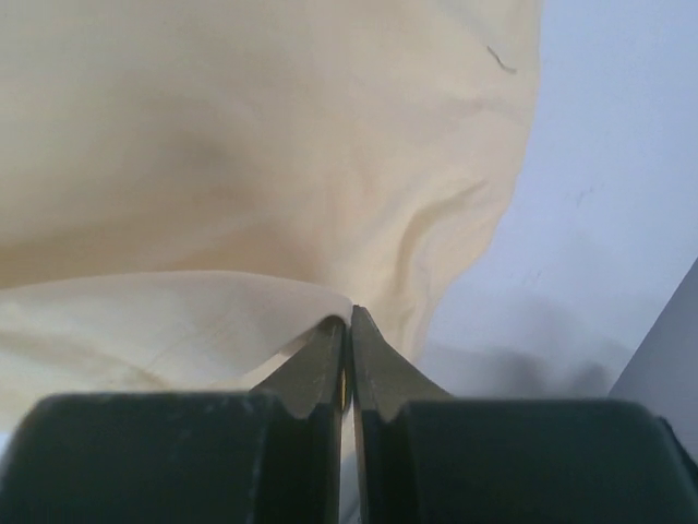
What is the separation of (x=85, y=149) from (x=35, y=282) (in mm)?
72

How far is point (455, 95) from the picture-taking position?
0.276 meters

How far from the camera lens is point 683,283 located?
17.72 inches

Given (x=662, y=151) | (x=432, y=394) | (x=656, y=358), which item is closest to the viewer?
(x=432, y=394)

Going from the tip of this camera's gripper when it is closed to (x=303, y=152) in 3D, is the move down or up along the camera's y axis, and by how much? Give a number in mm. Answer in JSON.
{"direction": "up", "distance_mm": 83}

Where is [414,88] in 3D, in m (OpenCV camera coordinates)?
(0.039, -0.109, 0.264)

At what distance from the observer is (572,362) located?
0.408 meters

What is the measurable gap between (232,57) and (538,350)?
337 millimetres

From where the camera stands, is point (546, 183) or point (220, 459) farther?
point (546, 183)

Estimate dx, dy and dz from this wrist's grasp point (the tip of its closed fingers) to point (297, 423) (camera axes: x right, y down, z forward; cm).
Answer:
(-0.4, -0.2, -10.6)

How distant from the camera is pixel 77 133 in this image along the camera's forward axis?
0.199 m

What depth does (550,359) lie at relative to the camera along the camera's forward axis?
39.3 centimetres

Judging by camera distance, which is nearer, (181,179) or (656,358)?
(181,179)

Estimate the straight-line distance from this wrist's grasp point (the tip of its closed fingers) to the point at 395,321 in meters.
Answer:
0.168

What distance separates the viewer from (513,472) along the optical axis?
0.030 metres

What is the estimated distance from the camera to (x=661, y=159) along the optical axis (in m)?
0.364

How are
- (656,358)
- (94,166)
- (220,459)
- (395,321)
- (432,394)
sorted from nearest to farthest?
(220,459) < (432,394) < (94,166) < (395,321) < (656,358)

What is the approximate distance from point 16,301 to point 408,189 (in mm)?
227

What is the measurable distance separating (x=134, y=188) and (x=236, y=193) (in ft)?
0.168

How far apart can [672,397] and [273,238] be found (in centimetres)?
44.4

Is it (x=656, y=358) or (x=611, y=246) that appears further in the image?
(x=656, y=358)

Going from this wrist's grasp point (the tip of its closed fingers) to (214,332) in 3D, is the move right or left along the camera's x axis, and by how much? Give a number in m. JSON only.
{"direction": "left", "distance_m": 0.075}

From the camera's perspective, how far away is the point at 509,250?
1.093 feet

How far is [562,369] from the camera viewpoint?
0.405 metres

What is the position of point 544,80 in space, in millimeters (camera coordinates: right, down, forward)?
(134, -128, 293)

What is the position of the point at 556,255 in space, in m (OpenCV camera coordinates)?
(0.172, -0.008, 0.356)

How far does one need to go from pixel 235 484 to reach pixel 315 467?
0.028 m
